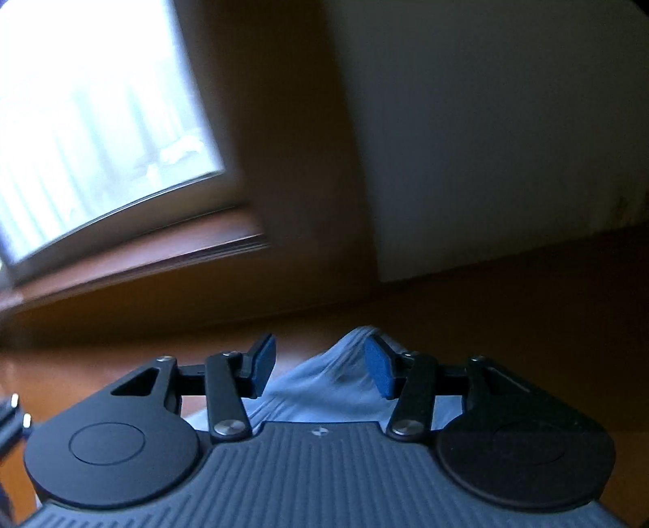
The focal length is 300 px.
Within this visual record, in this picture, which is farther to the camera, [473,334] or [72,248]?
[72,248]

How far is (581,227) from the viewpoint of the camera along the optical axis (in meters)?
0.286

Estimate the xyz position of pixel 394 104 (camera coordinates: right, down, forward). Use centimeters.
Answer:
(5.2, -14.1, 21.5)

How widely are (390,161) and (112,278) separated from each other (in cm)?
31.8

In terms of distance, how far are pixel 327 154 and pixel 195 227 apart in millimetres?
177

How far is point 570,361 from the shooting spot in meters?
0.180

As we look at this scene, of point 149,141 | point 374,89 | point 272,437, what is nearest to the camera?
point 272,437

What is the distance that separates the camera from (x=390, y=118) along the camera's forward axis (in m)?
0.222

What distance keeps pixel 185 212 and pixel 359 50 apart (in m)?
0.268

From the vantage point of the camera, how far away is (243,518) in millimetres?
38

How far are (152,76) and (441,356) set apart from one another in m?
0.420

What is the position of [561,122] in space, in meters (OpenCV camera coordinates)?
(0.244, -0.163, 0.217)

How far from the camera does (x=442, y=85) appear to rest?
205 mm

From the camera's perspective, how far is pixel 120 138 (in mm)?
282

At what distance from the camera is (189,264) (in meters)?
0.265

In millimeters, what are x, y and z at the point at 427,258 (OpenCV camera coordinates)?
(99, -20, 299)

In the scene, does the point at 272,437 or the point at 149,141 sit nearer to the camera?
the point at 272,437

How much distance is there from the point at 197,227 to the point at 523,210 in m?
0.358

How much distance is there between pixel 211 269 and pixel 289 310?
0.088 meters

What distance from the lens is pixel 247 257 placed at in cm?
26.7

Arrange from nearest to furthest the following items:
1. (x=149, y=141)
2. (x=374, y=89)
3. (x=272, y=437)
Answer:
(x=272, y=437)
(x=374, y=89)
(x=149, y=141)

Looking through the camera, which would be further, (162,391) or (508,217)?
(508,217)

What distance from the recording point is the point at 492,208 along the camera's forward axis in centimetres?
27.2
